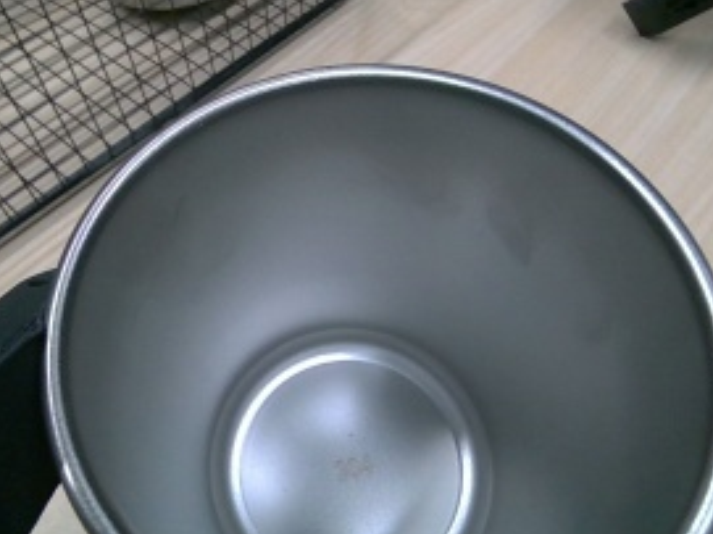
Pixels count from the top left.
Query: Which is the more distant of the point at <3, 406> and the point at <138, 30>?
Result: the point at <138, 30>
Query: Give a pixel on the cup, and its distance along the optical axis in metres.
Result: <390, 327>, 0.119 meters
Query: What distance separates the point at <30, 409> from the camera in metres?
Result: about 0.070 meters
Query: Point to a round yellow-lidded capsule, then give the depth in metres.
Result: can't see any round yellow-lidded capsule
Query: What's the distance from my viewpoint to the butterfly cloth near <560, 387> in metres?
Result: not visible
